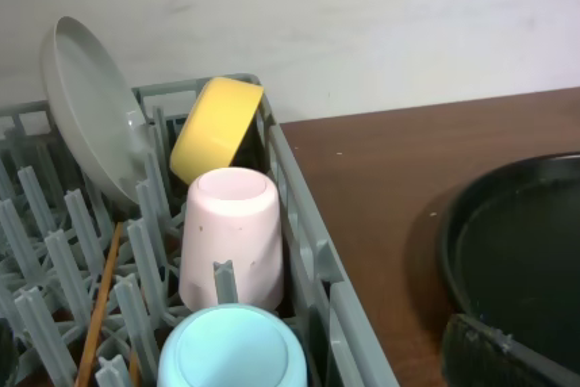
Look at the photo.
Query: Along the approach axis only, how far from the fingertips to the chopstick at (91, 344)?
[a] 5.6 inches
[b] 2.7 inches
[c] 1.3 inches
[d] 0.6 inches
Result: [a]
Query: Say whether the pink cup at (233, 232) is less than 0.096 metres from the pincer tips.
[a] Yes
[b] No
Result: [b]
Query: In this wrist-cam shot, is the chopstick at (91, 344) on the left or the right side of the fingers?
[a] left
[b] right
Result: [a]
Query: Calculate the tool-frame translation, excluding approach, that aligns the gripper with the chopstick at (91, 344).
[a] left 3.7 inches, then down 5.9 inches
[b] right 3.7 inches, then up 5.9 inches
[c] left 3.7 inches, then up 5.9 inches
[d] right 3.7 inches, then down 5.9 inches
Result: [a]
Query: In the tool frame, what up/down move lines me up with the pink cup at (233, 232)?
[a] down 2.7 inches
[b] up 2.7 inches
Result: [a]
